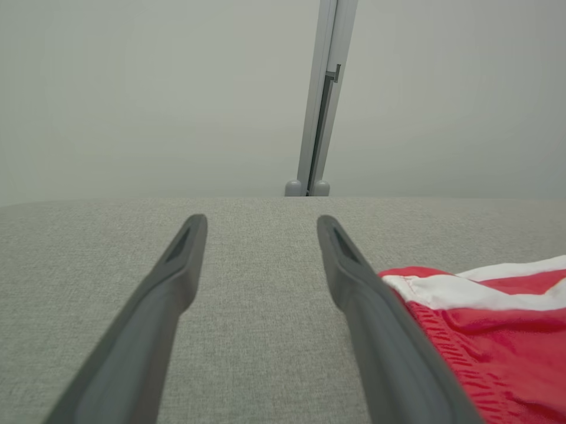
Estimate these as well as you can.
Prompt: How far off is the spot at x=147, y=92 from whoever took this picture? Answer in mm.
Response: 577 millimeters

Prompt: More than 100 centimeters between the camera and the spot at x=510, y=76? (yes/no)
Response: no

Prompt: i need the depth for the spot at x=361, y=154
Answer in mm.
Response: 709 millimeters

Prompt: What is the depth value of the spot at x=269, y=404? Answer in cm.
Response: 16.9 centimeters

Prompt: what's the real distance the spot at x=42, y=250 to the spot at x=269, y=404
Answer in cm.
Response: 25.9 centimeters

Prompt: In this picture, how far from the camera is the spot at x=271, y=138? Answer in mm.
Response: 663 millimeters

